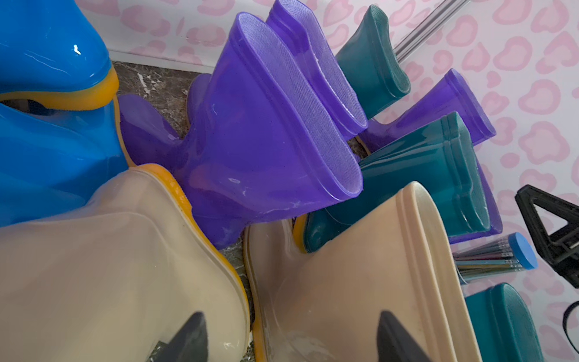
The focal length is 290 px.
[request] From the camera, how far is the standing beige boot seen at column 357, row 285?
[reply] The depth is 0.280 metres.
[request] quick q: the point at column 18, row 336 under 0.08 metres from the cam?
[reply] no
